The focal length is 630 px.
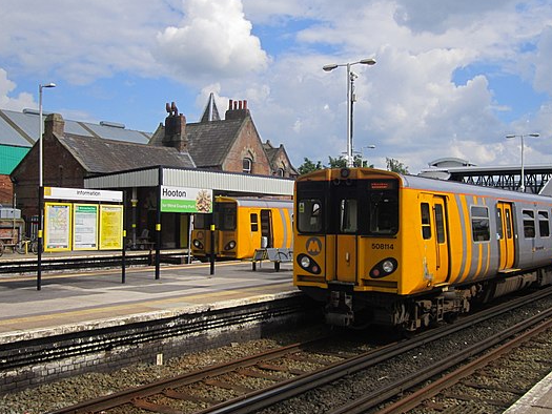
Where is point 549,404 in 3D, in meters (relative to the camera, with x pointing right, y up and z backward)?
(2.93, -2.11, -6.74)

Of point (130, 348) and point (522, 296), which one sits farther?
point (522, 296)

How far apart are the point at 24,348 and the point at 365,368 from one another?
4.84 metres

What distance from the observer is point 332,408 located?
7.69m

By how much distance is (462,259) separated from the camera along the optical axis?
12041 millimetres

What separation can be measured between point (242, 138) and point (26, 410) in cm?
4245

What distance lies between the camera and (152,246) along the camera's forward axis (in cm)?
3224

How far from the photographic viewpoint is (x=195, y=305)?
34.7 ft

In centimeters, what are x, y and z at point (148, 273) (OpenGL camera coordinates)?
(-358, -188, -1768)

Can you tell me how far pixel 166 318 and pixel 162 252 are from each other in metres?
16.7

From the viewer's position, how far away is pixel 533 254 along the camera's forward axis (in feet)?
53.4

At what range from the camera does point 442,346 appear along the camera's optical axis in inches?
441

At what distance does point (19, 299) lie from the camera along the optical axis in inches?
465

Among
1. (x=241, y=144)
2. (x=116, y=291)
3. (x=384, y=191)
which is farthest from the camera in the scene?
(x=241, y=144)

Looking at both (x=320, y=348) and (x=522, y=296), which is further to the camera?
(x=522, y=296)

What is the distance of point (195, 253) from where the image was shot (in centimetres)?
2413

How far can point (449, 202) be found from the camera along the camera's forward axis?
1177 cm

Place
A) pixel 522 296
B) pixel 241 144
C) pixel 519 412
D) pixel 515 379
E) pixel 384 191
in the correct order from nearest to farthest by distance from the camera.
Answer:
1. pixel 519 412
2. pixel 515 379
3. pixel 384 191
4. pixel 522 296
5. pixel 241 144

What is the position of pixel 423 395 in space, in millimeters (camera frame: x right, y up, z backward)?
(1866, -2392, -7984)

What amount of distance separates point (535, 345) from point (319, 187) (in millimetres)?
4859

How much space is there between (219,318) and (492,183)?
62520mm

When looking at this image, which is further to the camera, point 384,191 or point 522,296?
point 522,296

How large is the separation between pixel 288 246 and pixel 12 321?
54.7 ft
